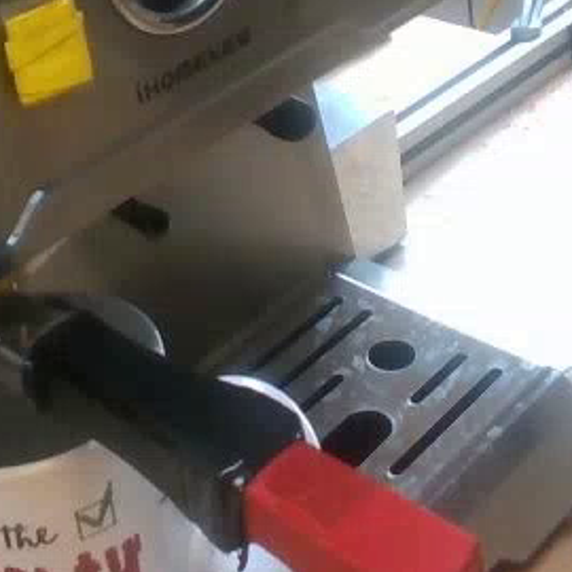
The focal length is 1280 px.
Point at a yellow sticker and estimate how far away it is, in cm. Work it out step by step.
Pixel: (49, 49)
Edges: (33, 4), (63, 94)
Size in pixels = √((63 − 33)² + (94 − 4)²) = 95 px
Physical size ≈ 2.2 cm
Distance from the camera = focal length × physical size / size in pixels = 1280 × 2.2 / 95 = 29.6 cm
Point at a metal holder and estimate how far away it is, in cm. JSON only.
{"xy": [166, 401], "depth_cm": 28.3}
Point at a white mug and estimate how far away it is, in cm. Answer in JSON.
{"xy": [7, 496], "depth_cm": 34.5}
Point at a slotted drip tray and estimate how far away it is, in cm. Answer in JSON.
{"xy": [462, 401], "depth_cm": 47.5}
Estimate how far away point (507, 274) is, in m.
0.630
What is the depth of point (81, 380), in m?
0.297
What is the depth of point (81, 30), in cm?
28.3
